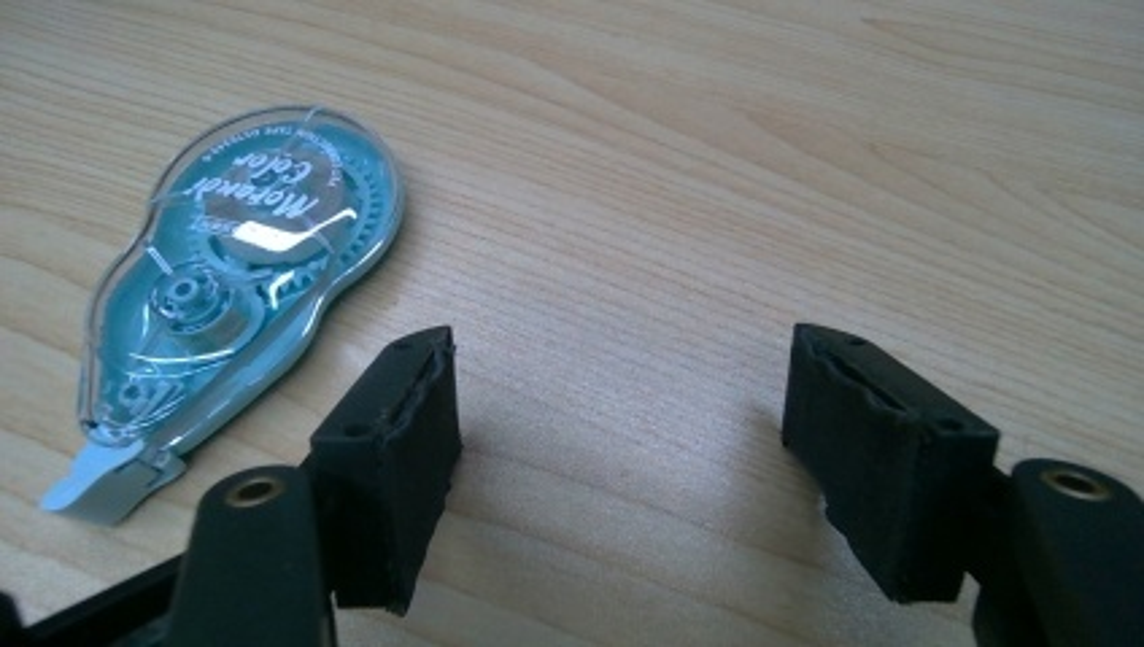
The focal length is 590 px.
Input: How long is the dispenser at (246, 270) from one end to the other? Report lengths in m. Digits only.
Output: 0.084
Input: Can the hand, opened 0.02 meters, get around the dispenser at (246, 270)? (Y/N)
Output: N
Input: How far away does the dispenser at (246, 270) sit from the point where this was shot? Report lengths in m. Digits only.
Output: 0.118
